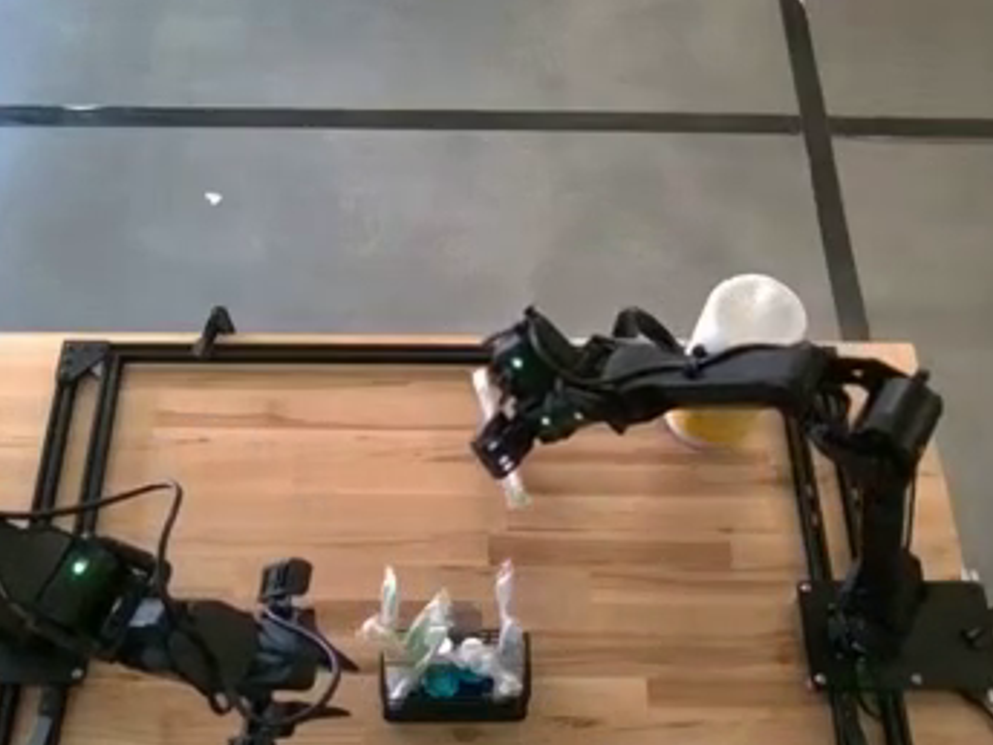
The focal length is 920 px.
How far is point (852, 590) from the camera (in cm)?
91.4
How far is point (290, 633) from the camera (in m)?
0.678
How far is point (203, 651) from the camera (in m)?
0.611
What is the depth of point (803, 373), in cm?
74.6
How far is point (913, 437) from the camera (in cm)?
71.7
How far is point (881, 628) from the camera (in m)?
0.917
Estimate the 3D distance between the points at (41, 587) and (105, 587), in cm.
4.2
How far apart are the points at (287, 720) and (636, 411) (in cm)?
43.4
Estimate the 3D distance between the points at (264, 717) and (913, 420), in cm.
56.0
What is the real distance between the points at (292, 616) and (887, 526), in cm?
53.2
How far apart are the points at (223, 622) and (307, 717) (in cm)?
16.0
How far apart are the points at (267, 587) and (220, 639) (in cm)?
14.9
